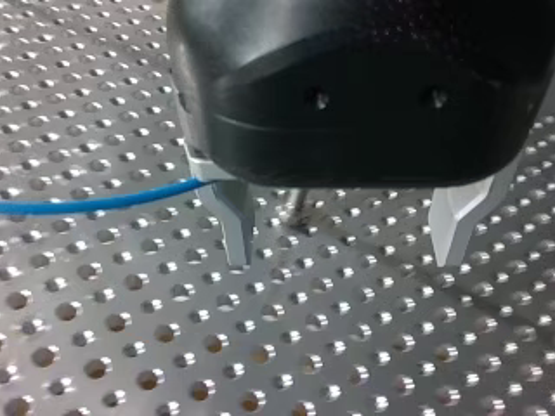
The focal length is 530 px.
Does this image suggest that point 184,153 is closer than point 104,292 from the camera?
No

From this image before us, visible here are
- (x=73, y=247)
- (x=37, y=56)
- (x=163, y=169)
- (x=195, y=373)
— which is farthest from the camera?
(x=37, y=56)

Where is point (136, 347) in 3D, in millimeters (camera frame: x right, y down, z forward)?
(-56, 56, 213)

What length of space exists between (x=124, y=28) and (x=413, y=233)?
22.6cm

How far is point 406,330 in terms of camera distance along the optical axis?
0.235 meters

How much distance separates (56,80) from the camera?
305 millimetres

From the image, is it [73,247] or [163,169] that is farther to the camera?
[163,169]

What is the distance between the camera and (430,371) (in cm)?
22.3

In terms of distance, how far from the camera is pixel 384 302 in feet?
0.796

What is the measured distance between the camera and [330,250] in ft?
0.848

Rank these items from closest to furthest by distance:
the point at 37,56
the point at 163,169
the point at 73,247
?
the point at 73,247 → the point at 163,169 → the point at 37,56

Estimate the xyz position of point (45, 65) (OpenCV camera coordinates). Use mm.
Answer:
(-132, -82, 312)

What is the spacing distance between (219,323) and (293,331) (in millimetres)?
32

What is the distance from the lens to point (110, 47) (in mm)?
333

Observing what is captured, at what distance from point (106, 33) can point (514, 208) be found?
271 mm

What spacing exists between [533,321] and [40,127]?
0.868 ft

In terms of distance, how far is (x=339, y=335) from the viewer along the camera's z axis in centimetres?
22.8

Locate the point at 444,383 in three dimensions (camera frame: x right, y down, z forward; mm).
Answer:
(71, 75, 221)

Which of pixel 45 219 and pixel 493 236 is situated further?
pixel 493 236

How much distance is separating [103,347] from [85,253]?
46 millimetres

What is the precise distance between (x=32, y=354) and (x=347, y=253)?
142mm

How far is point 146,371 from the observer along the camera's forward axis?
20.5cm

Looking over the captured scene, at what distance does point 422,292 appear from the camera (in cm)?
25.0
